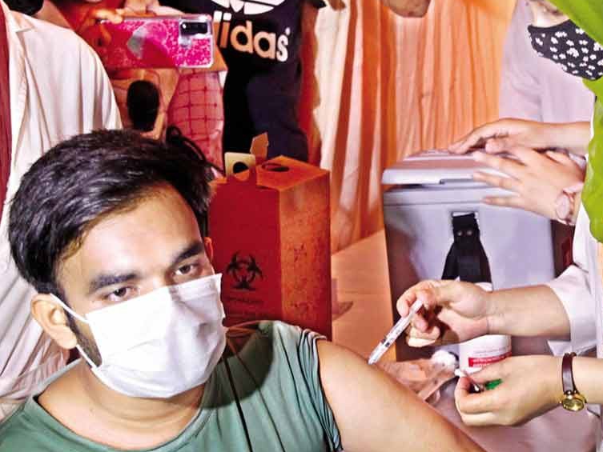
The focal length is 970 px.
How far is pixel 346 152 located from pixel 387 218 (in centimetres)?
20

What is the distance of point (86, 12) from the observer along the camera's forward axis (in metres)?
2.16

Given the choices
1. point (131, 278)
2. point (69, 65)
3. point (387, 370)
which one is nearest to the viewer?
point (131, 278)

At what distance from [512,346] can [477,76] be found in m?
0.72

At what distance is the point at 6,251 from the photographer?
1.98 m

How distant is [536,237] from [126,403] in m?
1.20

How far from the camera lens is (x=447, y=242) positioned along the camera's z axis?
8.15 ft

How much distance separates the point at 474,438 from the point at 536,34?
981 mm

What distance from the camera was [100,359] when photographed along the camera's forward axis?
172 centimetres

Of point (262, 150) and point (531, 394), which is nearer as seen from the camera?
point (531, 394)

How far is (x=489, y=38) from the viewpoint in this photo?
95.9 inches

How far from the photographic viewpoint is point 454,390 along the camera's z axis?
8.20 ft

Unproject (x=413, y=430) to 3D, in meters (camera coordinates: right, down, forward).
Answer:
(0.22, 0.40, 1.88)

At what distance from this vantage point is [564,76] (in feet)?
7.85

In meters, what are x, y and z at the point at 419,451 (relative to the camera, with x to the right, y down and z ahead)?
(0.23, 0.44, 1.88)

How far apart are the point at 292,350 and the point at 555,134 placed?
0.94 metres

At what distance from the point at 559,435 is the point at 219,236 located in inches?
39.1

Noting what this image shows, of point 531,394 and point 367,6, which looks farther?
point 367,6

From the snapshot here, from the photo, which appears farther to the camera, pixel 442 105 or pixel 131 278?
pixel 442 105

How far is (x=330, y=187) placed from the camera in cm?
246

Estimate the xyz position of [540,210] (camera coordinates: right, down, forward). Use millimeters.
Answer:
(600, -40, 2421)

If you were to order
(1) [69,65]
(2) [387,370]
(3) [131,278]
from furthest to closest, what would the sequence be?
(2) [387,370] → (1) [69,65] → (3) [131,278]

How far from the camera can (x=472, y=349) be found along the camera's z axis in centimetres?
249
